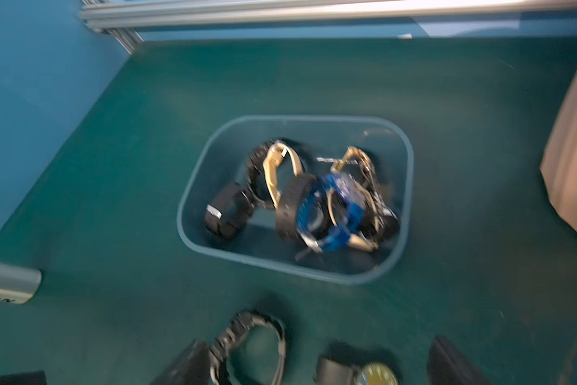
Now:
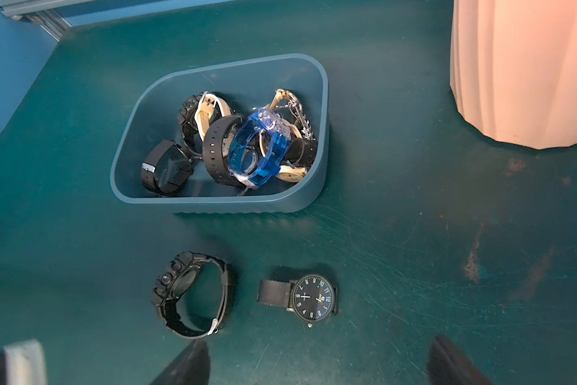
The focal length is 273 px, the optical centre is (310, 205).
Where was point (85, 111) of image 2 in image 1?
[149, 129]
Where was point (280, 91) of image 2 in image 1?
[352, 148]
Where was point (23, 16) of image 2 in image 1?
[104, 29]
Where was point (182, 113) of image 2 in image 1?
[251, 158]
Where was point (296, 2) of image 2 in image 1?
[370, 49]
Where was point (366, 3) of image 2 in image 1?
[446, 61]
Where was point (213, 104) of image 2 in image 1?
[283, 154]
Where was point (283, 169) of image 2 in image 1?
[352, 238]
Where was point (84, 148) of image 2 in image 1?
[145, 167]
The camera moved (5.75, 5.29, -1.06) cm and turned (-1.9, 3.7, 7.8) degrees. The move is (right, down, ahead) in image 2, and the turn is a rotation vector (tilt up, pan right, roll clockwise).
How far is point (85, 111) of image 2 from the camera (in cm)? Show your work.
Match in image 1: (149, 129)
Lens distortion: small, but non-square pixels can throw off triangulation
Depth: about 47.6 cm
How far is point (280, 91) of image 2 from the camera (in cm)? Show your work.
Match in image 1: (352, 148)
Lens distortion: small, but non-square pixels can throw off triangulation
Depth: about 32.6 cm
